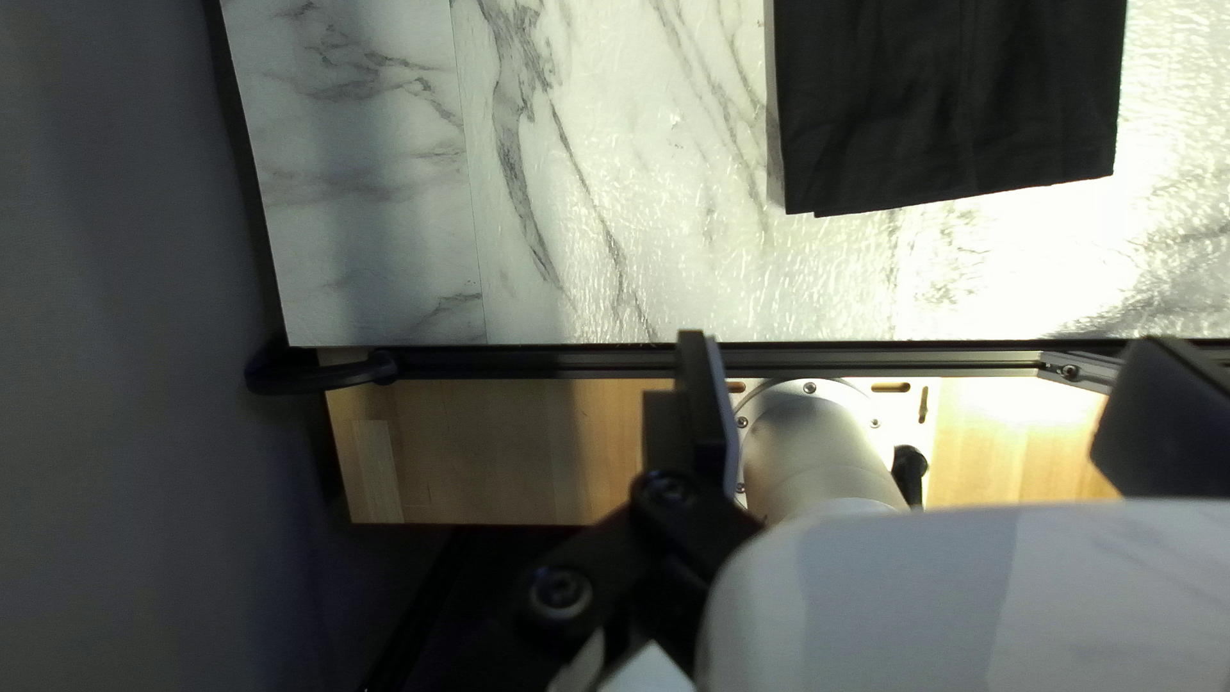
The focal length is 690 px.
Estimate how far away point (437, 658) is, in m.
0.764
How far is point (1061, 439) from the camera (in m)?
0.511
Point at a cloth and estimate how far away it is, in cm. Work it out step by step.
Position in the image: (950, 95)
Opposite edges: (778, 107), (1117, 107)
Size in the image = 1117 - 778 = 339 px
True size ≈ 20.2 cm
Depth = focal length · true size / size in the image = 690 · 20.2 / 339 = 41.1 cm
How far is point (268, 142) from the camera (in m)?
0.487
